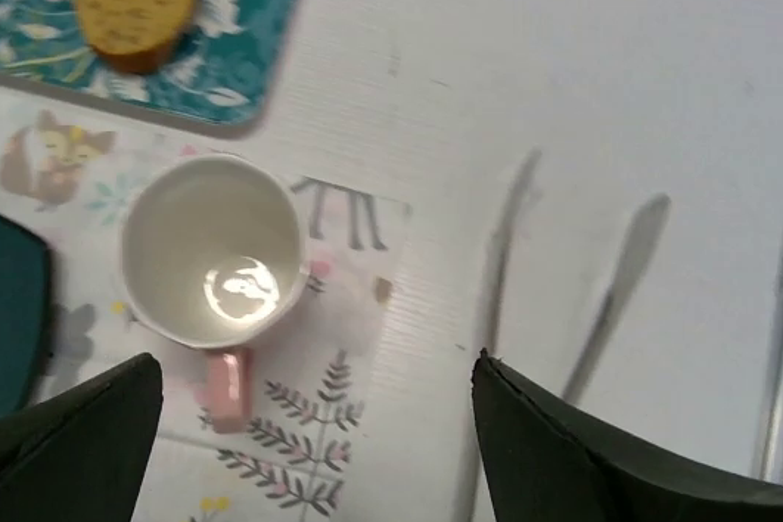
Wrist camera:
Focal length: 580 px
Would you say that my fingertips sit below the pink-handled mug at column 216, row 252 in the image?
yes
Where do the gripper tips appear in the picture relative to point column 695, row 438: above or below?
above
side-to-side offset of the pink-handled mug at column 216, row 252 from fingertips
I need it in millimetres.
50 left
